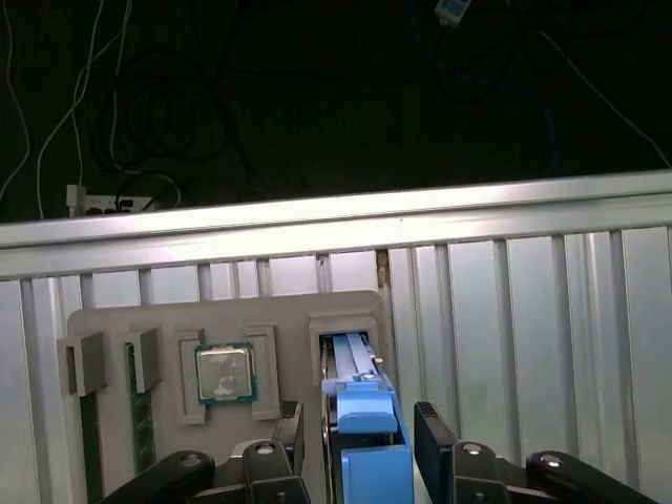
Width of the processor chip near (225, 366) greater than 20 millimetres?
[1] Yes
[2] No
Answer: 1
Say the depth of the processor chip near (225, 366).
[1] 257 millimetres
[2] 157 millimetres
[3] 420 millimetres
Answer: 1
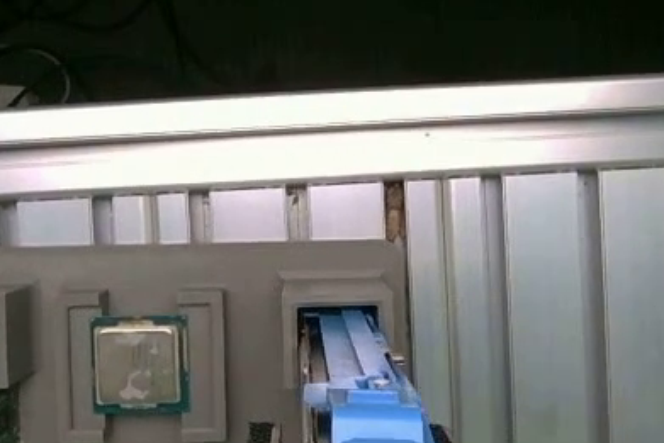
Say the depth of the processor chip near (140, 374).
[1] 177 millimetres
[2] 256 millimetres
Answer: 2
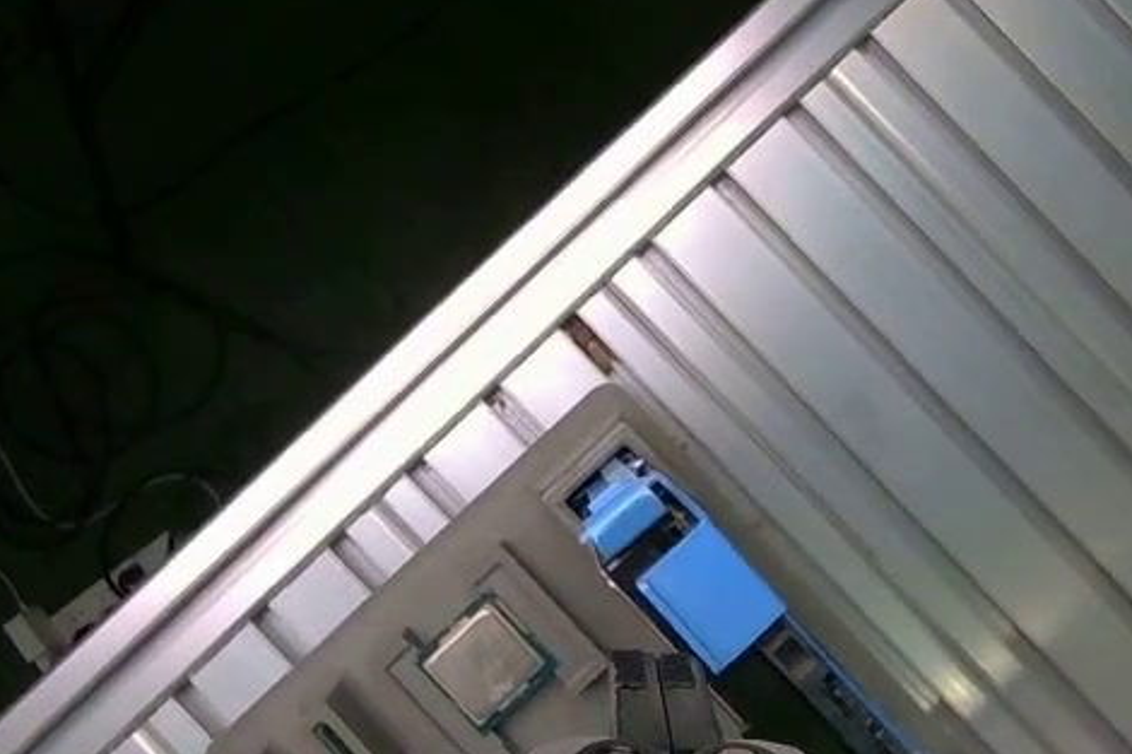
Say the depth of the processor chip near (485, 663).
[1] 870 millimetres
[2] 540 millimetres
[3] 336 millimetres
Answer: 3
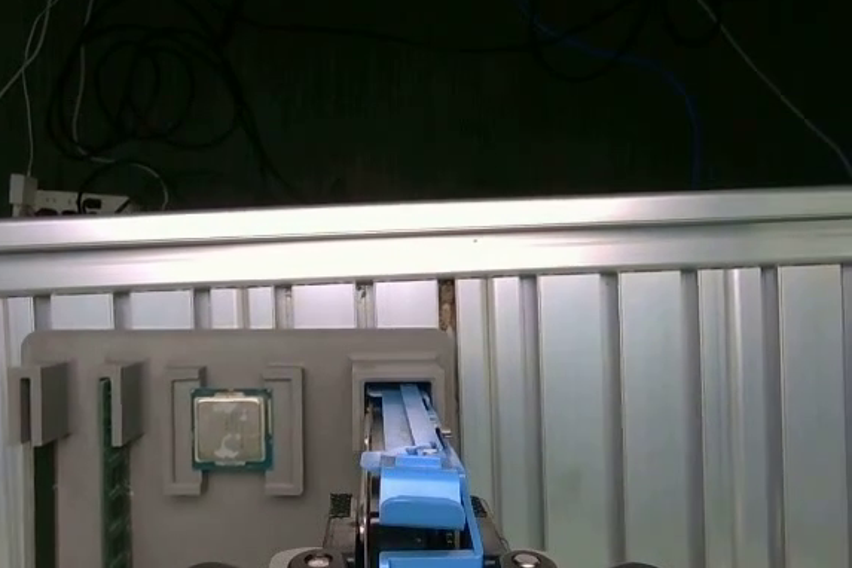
Say the depth of the processor chip near (229, 418).
[1] 126 millimetres
[2] 269 millimetres
Answer: 2
